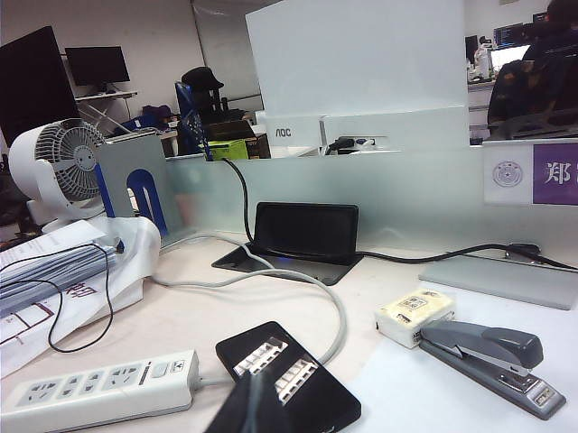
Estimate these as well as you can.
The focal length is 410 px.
camera-to-surface at column 237, row 14 distance ... 485.3 centimetres
straight-line distance the surface at column 221, row 269 to the black case at column 288, row 372 ... 35.1 centimetres
depth reading for the surface at column 173, row 299 ... 65.9 centimetres
the black case at column 288, row 372 or the surface at column 485, row 258 farther away ... The surface at column 485, row 258
nearer of the surface at column 76, row 142 and the surface at column 349, row 202 ... The surface at column 349, row 202
distance the surface at column 485, row 258 to the surface at column 76, row 142 ... 93.0 centimetres
